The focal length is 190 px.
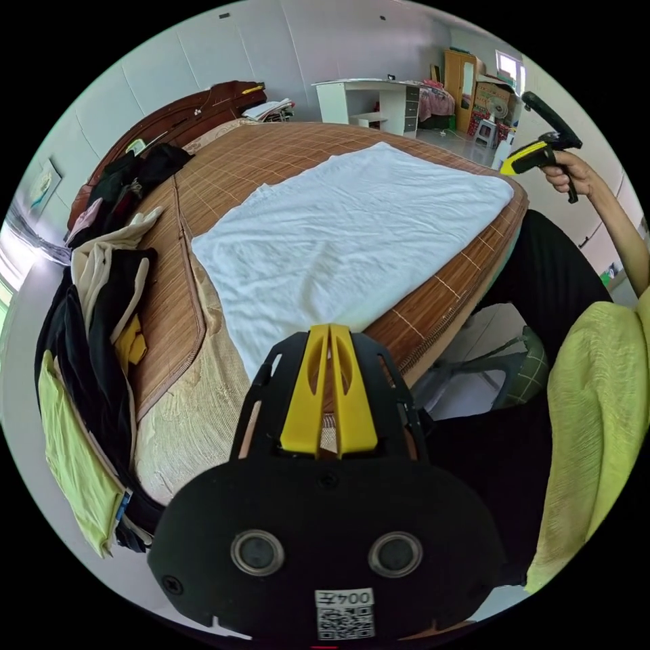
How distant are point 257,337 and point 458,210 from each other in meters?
0.431

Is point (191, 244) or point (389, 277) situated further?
point (191, 244)

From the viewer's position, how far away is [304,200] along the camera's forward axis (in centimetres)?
39.3

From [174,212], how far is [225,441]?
876 mm

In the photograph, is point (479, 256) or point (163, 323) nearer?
point (479, 256)

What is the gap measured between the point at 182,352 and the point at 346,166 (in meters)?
0.637

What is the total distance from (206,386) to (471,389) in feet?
3.299

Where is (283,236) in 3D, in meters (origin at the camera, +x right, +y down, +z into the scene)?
(-0.087, -0.184, 0.342)

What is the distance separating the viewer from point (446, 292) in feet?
0.785

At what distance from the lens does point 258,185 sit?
1.572 ft

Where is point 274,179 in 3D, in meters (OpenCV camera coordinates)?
(-0.167, -0.475, 0.478)

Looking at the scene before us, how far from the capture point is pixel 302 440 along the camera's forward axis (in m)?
0.061

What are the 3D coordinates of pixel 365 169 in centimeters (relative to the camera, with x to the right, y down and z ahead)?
(10.7, -45.7, 42.3)

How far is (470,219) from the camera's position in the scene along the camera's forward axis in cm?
26.8

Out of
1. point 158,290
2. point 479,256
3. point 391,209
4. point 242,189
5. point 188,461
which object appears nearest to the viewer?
point 188,461

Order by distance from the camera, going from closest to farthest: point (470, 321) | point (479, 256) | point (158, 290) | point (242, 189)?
1. point (479, 256)
2. point (158, 290)
3. point (242, 189)
4. point (470, 321)

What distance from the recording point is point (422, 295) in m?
0.241

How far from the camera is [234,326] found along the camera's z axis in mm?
251

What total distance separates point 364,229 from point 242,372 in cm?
30.4

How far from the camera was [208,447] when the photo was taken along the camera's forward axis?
19.0 centimetres

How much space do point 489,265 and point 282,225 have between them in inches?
16.01

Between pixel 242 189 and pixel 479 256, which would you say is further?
pixel 242 189

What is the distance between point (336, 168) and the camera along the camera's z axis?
1.474 ft
